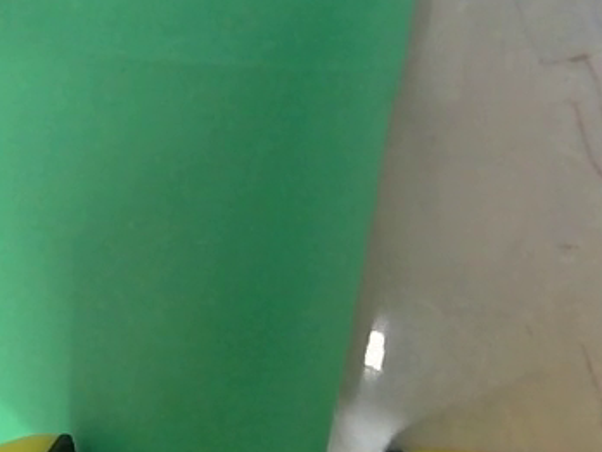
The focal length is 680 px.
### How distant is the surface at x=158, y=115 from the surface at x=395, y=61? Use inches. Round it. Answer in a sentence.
It's about 1 inch.

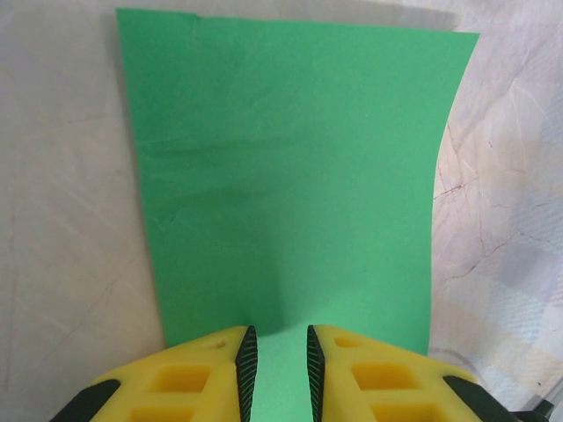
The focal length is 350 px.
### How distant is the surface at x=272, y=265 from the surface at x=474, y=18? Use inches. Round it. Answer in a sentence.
It's about 4 inches.

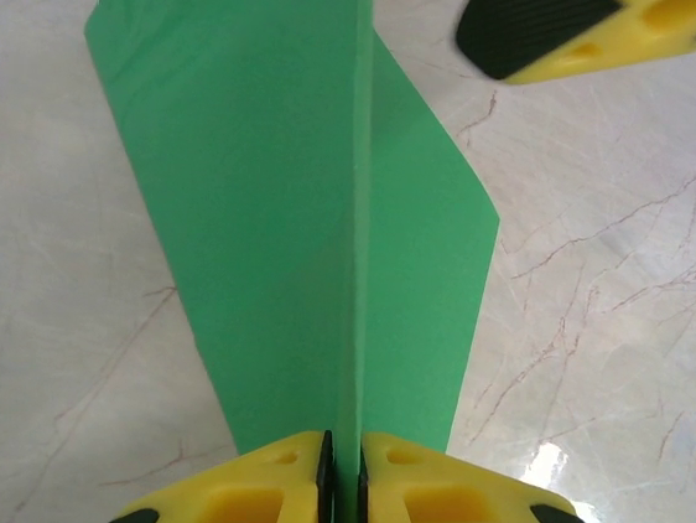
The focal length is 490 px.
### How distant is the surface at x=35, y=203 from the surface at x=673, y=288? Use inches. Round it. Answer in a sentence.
It's about 7 inches.

